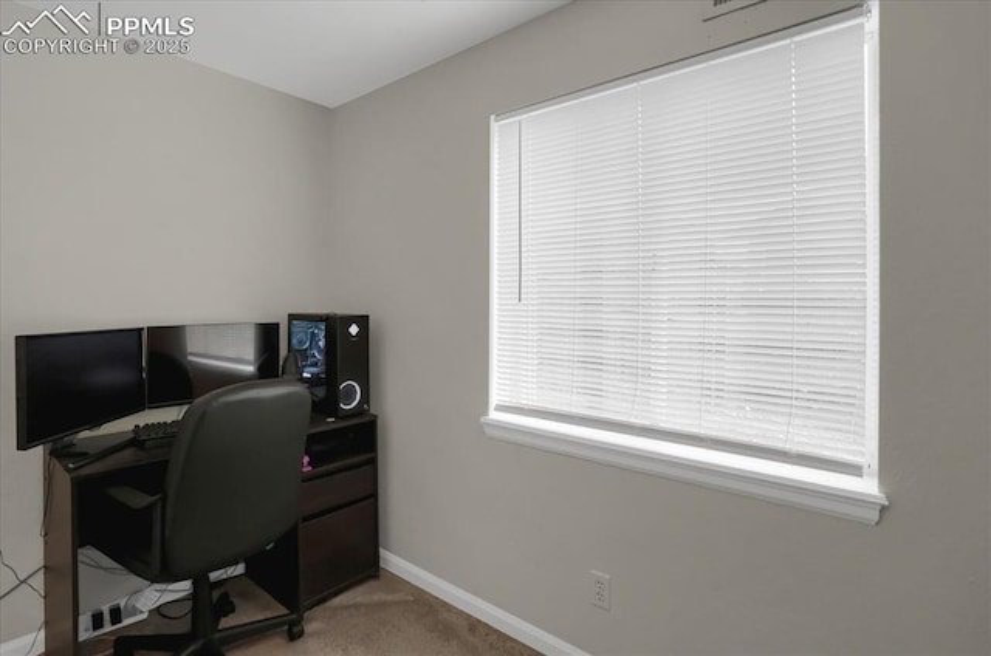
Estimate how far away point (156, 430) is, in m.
1.928
